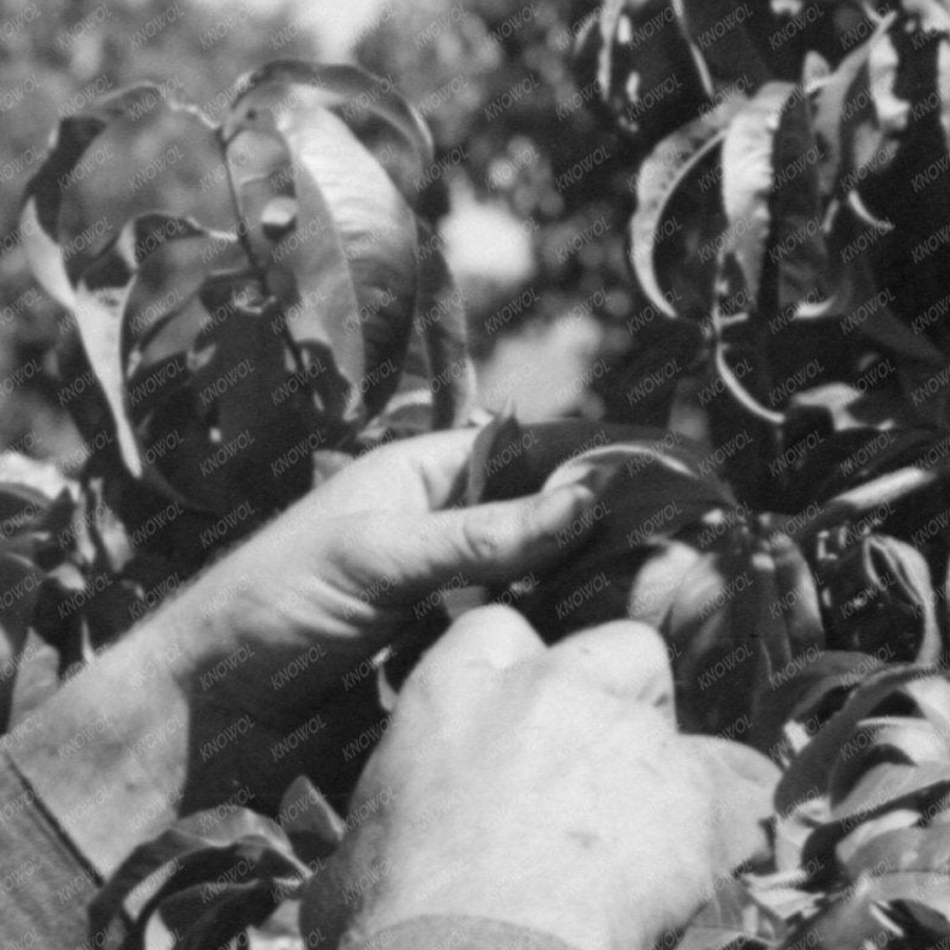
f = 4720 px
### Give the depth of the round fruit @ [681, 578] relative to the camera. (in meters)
1.134 meters

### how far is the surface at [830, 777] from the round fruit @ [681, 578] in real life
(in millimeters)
59 millimeters

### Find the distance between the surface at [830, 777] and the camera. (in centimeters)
111.8 centimeters

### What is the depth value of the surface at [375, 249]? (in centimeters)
118.3 centimeters

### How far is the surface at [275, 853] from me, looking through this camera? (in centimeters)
112.6 centimeters

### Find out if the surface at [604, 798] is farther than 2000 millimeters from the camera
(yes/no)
no

